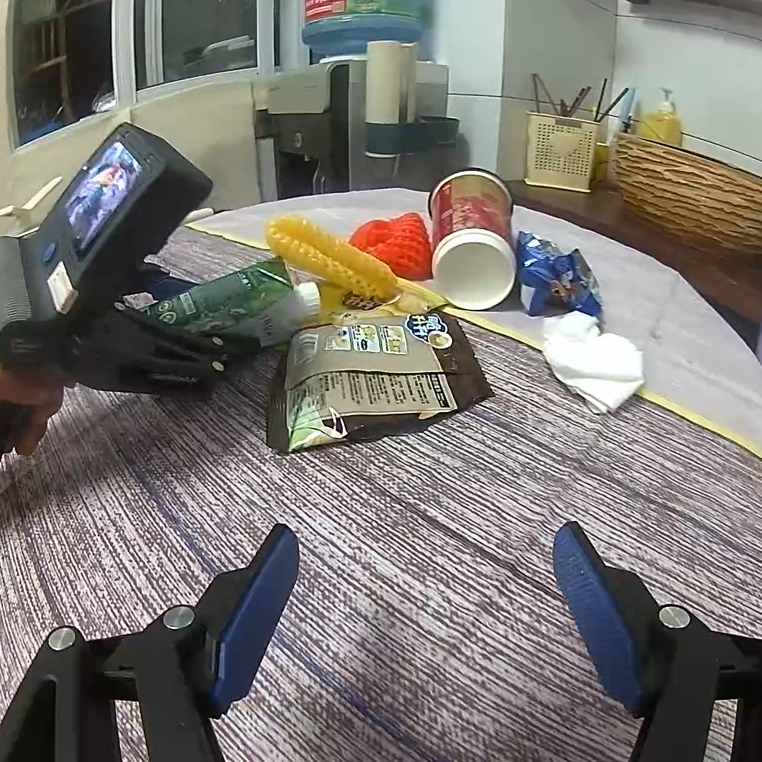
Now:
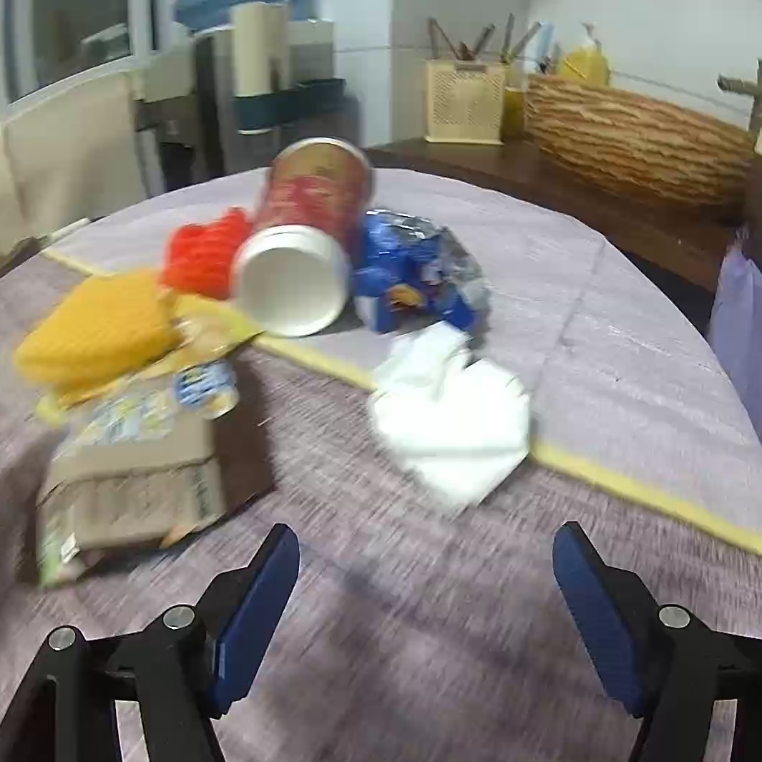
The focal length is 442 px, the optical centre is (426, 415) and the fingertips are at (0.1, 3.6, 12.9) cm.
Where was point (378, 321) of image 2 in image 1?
[530, 307]
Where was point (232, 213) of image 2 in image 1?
[413, 217]
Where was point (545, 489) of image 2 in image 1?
[649, 412]
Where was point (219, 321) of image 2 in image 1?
[416, 291]
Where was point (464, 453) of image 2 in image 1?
[606, 378]
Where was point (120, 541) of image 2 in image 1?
[380, 416]
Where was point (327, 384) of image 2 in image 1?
[501, 339]
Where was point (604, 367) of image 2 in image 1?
[681, 353]
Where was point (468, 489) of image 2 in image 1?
[609, 399]
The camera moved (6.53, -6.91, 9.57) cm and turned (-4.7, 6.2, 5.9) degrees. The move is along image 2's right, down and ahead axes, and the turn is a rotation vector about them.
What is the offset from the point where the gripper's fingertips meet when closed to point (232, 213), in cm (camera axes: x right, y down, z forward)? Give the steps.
Match in image 1: (413, 217)
Lens distortion: too large to triangulate
Depth ≈ 26.2 cm
Right of the camera ≈ -13.4 cm
Down from the camera ≈ -14.0 cm
From the fingertips = (right, down, depth) - fingertips = (-13.4, -14.0, 26.2) - (0.1, 3.6, 12.9) = (-13.5, -17.6, 13.3) cm
If I closed now, would that point be between the fingertips? no
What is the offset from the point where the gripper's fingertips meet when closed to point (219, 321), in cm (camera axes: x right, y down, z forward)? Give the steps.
Match in image 1: (416, 291)
Lens distortion: too large to triangulate
Depth ≈ 24.0 cm
Right of the camera ≈ -12.4 cm
Down from the camera ≈ -5.7 cm
From the fingertips = (right, down, depth) - fingertips = (-12.4, -5.7, 24.0) - (0.1, 3.6, 12.9) = (-12.5, -9.3, 11.1) cm
If I closed now, would that point be between the fingertips? no
